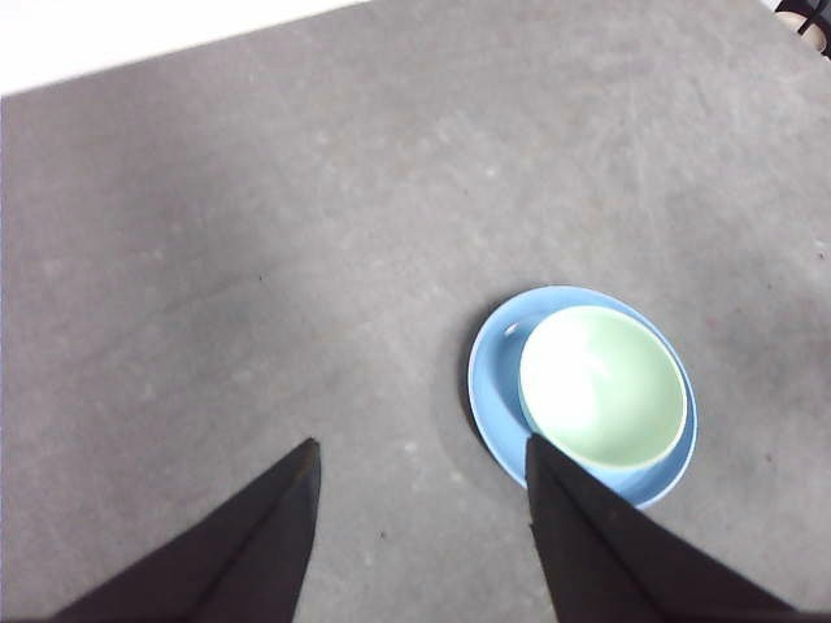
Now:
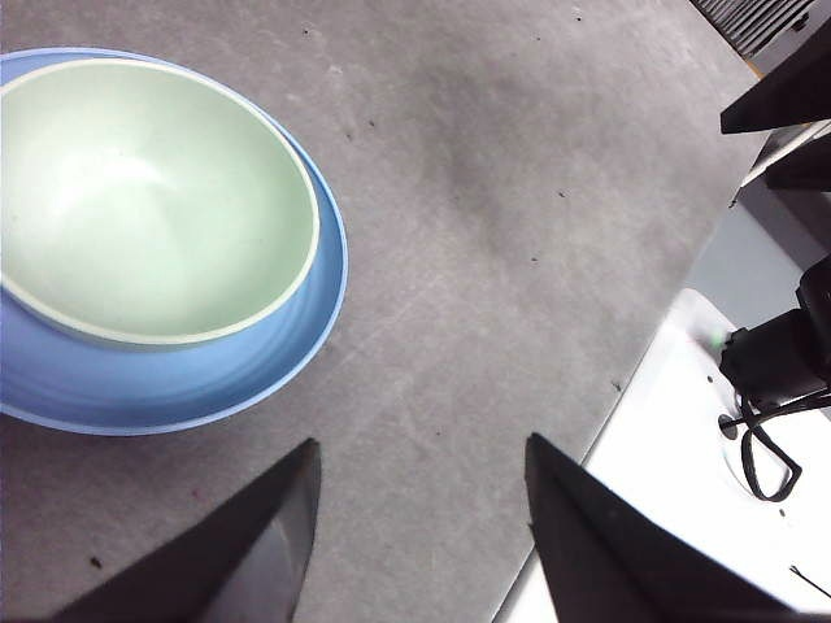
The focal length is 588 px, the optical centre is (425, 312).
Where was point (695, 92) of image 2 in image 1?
out of view
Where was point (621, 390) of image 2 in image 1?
out of view
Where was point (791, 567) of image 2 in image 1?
out of view
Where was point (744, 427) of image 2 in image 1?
out of view
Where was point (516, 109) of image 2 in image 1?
[732, 370]
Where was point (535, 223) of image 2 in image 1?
[734, 491]
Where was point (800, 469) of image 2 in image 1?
out of view
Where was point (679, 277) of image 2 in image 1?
out of view
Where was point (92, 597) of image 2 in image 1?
on the gripper
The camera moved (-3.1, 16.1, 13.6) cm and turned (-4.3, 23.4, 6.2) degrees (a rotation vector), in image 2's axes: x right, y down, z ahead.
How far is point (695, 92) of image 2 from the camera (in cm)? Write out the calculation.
Match in image 1: out of view, so can't triangulate
Depth by eye ≈ 68.1 cm
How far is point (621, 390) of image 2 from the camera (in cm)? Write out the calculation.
Match in image 1: out of view, so can't triangulate
Depth by eye ≈ 41.1 cm
